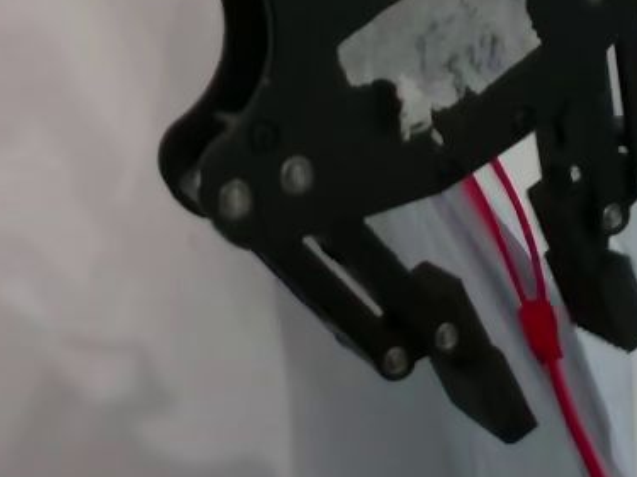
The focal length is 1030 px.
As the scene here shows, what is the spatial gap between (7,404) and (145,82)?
13.3 cm

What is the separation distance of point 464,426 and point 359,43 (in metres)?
0.237

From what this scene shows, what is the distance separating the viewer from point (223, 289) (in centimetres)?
34.7

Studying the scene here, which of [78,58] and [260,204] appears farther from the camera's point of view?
[78,58]

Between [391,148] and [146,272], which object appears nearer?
[391,148]

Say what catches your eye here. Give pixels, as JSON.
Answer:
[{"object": "small red slider", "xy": [535, 330]}]

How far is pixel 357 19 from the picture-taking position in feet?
0.473

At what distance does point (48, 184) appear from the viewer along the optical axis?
1.104 feet

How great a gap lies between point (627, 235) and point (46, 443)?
0.941ft

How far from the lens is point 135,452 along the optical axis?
305 millimetres

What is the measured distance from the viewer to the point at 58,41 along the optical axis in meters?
0.368

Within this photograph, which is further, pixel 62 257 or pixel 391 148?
pixel 62 257

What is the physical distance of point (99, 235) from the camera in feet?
1.101

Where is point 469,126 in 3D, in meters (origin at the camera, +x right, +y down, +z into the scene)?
(0.023, -0.017, 0.158)

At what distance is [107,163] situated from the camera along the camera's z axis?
35.1 centimetres

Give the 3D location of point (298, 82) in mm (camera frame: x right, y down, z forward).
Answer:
(-3, -22, 145)

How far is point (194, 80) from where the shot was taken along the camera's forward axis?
38.9 cm

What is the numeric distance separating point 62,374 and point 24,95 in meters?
0.099
